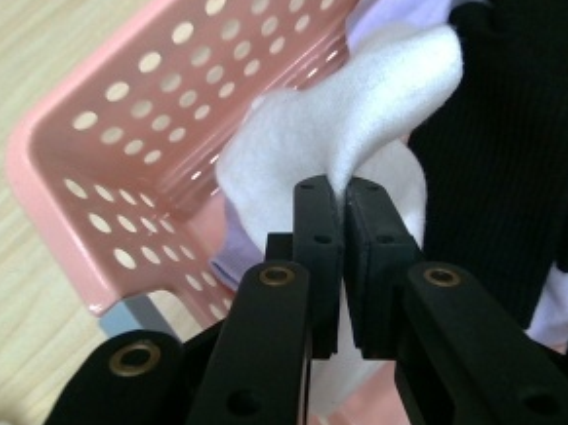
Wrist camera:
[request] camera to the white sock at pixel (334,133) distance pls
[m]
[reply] ~0.127 m.
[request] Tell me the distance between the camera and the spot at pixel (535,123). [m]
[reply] ~0.159 m.
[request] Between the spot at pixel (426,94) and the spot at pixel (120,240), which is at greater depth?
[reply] The spot at pixel (120,240).
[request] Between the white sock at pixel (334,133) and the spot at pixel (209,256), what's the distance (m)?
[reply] ~0.101 m.
